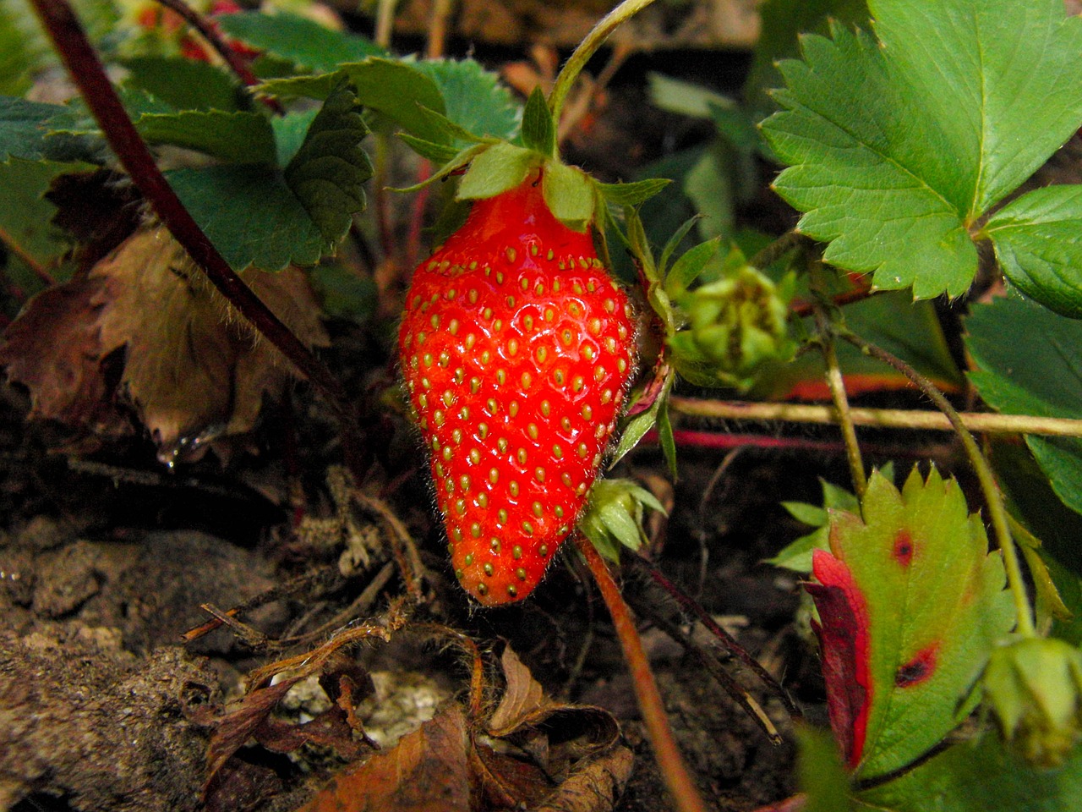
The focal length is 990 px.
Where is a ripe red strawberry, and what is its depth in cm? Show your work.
Location: (513, 383)
Opposite edges: (506, 601), (536, 172)
Span in pixels = √((536 − 506)² + (601 − 172)²) = 430 px
True span ≈ 3.8 cm
Depth = focal length × true span ÷ span in pixels = 990 × 3.8 ÷ 430 = 8.7 cm
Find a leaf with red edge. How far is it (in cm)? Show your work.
Location: (906, 619)
Opposite edges: (884, 773), (934, 468)
Span in pixels = √((934 − 884)² + (773 − 468)²) = 309 px
True span ≈ 2.6 cm
Depth = focal length × true span ÷ span in pixels = 990 × 2.6 ÷ 309 = 8.3 cm
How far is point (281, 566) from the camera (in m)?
0.113
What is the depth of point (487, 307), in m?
0.088
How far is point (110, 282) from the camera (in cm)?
10.4
